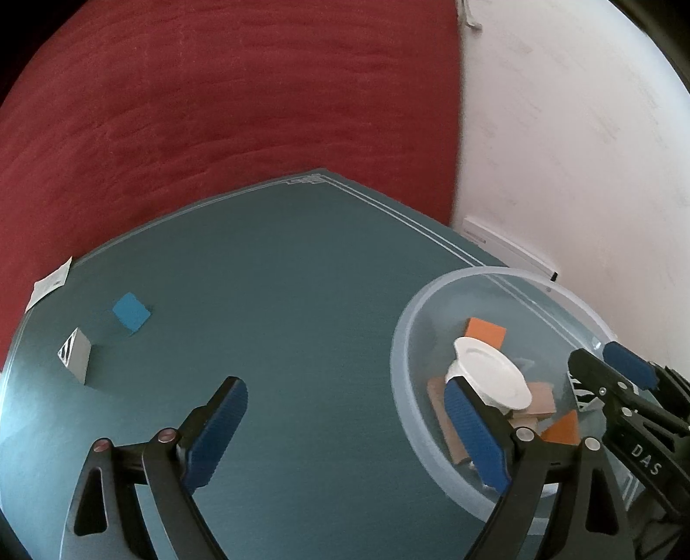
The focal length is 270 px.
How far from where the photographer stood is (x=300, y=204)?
41.6cm

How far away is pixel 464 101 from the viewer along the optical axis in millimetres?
693

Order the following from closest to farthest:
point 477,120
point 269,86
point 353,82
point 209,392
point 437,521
point 437,521 → point 209,392 → point 269,86 → point 353,82 → point 477,120

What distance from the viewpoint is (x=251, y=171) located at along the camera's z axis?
1.674ft

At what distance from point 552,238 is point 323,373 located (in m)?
0.817

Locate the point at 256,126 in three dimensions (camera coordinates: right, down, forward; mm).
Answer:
(-181, -319, 466)

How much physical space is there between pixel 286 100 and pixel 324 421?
22.76 inches

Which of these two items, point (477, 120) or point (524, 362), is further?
point (477, 120)

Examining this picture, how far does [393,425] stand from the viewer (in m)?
0.139

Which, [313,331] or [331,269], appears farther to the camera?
[331,269]

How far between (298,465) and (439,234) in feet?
0.984

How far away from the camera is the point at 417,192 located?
0.769 metres

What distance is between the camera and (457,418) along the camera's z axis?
8.5 centimetres

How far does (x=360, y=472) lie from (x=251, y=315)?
15.3 cm

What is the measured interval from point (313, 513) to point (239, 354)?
0.410 ft

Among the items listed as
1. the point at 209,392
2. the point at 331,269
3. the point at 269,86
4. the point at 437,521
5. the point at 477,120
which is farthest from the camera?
the point at 477,120

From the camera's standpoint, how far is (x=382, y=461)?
0.399 ft

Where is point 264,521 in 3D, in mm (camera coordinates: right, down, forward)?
(-43, 124, 91)

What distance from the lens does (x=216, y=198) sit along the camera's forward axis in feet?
1.562

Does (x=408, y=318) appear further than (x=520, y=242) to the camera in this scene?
No

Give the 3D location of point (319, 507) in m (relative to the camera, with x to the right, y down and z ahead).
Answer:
(-0.014, 0.116, 0.100)

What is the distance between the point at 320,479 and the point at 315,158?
1.959 ft

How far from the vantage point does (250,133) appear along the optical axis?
46.8cm
